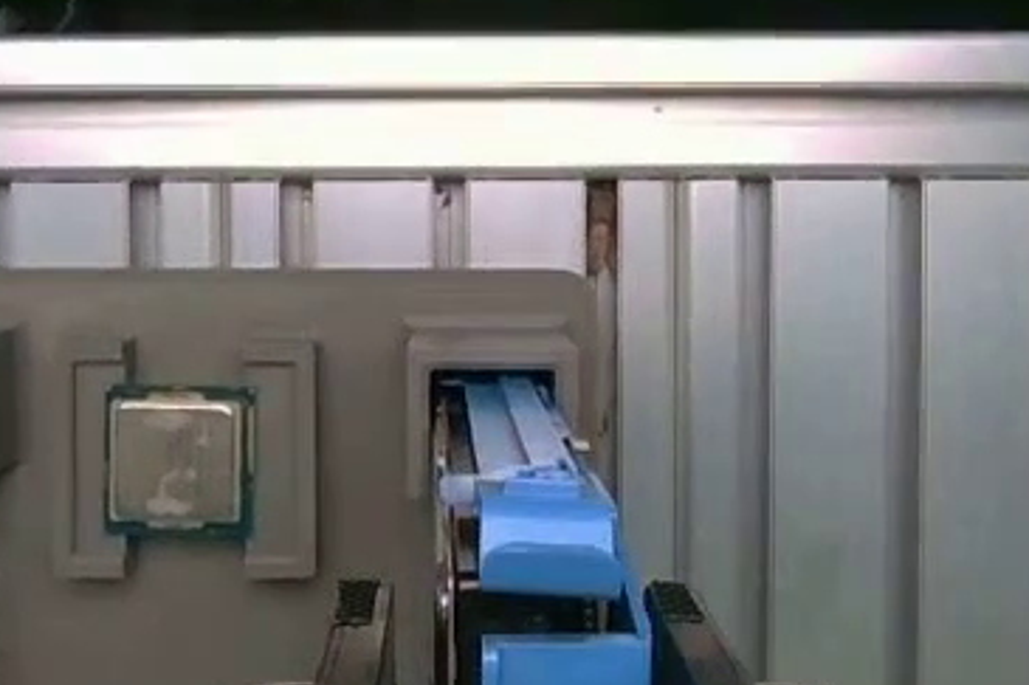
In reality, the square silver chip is 1.3 inches wide.
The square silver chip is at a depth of 10.7 inches.
